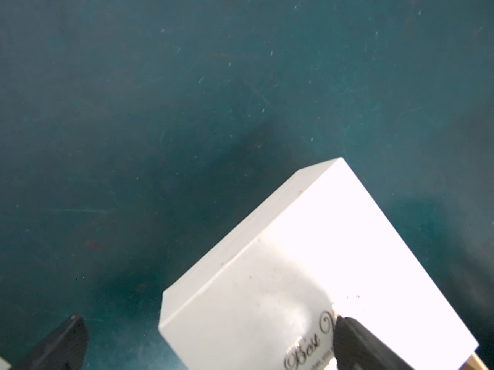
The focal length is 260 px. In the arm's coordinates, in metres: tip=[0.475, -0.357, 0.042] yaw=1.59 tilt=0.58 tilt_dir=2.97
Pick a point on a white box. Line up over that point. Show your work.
White box: at (315, 259)
Where the gripper would land: (211, 334)
Error right in the picture: about 0.037 m
Error up in the picture: about 0.026 m
Picture right, in the arm's axes = (cos(yaw), sin(yaw)) = (cos(1.59), sin(1.59)) = (-0.019, 1.000)
Picture up, in the arm's axes = (-sin(yaw), cos(yaw)) = (-1.000, -0.019)
Move = error right * picture right + error up * picture up = 0.037 * (-0.019, 1.000) + 0.026 * (-1.000, -0.019) = (-0.027, 0.037) m
Target = tip + move = (0.475, -0.357) + (-0.027, 0.037) = (0.448, -0.320) m
Length of the move = sqrt((-0.027)^2 + 0.037^2) = 0.046 m
Already lined up (within 0.02 m)? 0.046 >= 0.02, so no
